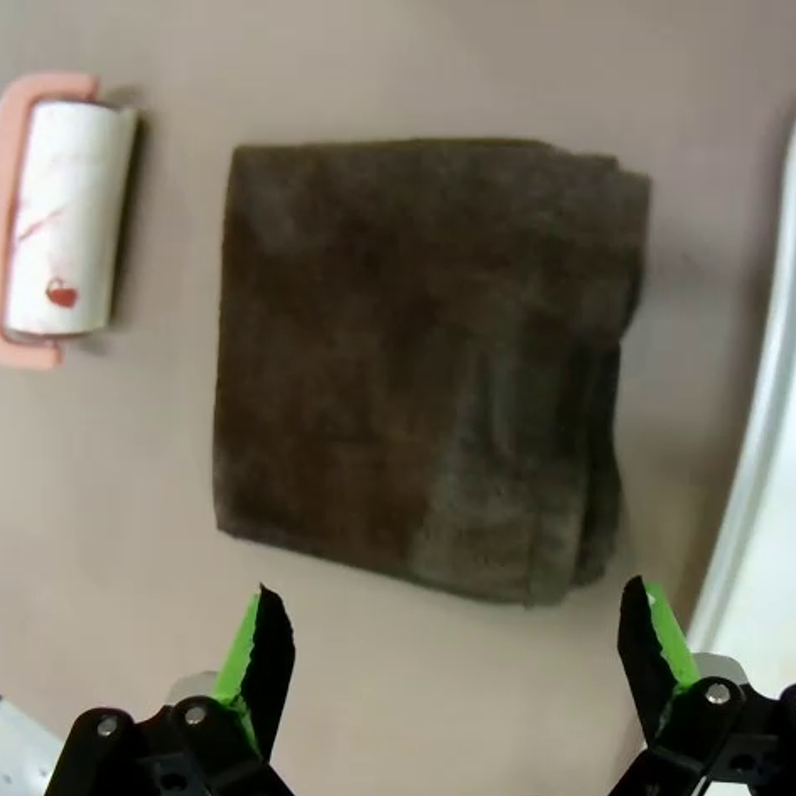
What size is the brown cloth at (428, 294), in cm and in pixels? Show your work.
Real size ≈ 16.3 cm
Edges: (400, 575), (444, 140)
Size in pixels = √((444 − 400)² + (575 − 140)²) = 437 px
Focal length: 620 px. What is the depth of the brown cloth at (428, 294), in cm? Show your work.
Distance = focal length × real size ÷ size in pixels = 620 × 16.3 ÷ 437 = 23.1 cm
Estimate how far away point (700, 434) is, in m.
0.20
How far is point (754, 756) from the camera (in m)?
0.08
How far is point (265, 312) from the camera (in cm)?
23.9
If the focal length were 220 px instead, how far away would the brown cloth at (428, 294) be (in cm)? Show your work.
Distance = focal length × real size ÷ size in pixels = 220 × 16.3 ÷ 437 = 8.2 cm
